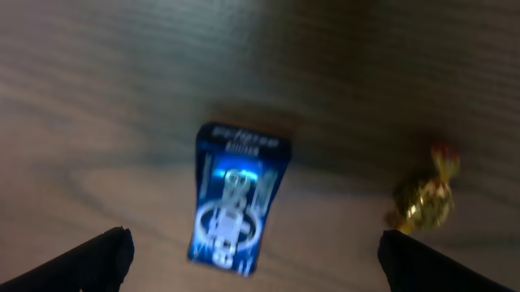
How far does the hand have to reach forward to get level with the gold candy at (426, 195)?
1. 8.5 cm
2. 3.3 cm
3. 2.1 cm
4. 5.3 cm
3. 2.1 cm
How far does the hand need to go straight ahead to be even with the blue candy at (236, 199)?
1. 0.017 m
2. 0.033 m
1. 0.017 m
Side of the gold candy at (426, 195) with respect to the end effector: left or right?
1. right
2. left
1. right
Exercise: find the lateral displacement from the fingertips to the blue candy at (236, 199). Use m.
0.010 m to the left
